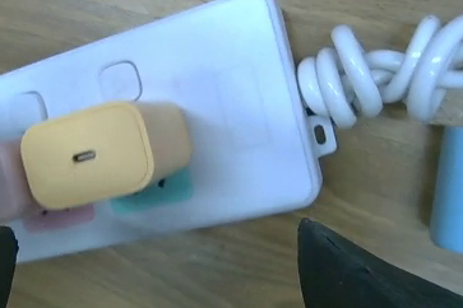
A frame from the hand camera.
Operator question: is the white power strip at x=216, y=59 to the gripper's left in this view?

no

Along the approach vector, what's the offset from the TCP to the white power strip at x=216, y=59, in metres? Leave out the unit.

0.070

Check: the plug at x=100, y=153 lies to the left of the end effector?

yes

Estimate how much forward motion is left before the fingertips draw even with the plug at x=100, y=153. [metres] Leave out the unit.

0.022

